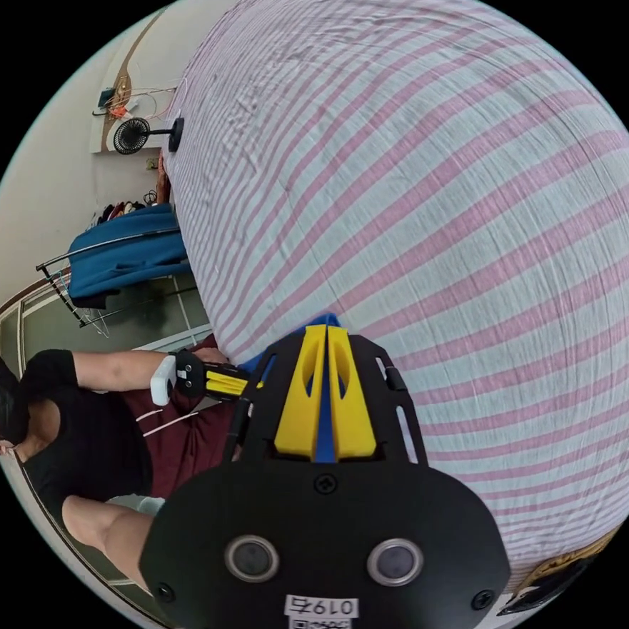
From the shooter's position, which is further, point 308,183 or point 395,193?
point 308,183

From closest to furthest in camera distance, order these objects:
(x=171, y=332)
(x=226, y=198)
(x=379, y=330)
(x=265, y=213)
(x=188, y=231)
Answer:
(x=379, y=330)
(x=265, y=213)
(x=226, y=198)
(x=188, y=231)
(x=171, y=332)

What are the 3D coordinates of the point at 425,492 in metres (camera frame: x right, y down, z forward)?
(0.030, 0.048, 0.035)

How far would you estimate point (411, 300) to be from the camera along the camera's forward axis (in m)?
0.156

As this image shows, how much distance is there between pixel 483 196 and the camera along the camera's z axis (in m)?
0.094

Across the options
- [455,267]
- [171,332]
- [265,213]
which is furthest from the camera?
[171,332]

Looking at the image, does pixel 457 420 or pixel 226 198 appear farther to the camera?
pixel 226 198

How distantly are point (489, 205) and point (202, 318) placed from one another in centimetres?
232.0

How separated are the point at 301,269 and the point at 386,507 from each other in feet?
0.768

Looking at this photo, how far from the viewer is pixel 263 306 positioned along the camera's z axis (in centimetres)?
33.1

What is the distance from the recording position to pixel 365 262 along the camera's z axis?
0.179m

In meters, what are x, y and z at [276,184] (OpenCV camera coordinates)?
(-0.054, -0.179, 0.244)

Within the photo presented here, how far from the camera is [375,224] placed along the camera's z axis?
0.162m

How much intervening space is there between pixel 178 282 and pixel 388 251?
2.345 meters

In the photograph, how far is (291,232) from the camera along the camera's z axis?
241 millimetres

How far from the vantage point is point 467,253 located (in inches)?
4.53

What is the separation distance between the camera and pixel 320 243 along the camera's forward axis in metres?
0.210

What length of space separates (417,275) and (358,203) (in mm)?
86

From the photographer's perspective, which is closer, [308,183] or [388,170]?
[388,170]

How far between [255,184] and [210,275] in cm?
33.5

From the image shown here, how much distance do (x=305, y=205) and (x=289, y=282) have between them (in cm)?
9.9

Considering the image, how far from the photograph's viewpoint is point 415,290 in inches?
5.99

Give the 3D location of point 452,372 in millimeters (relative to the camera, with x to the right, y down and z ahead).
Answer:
(117, 47, 141)
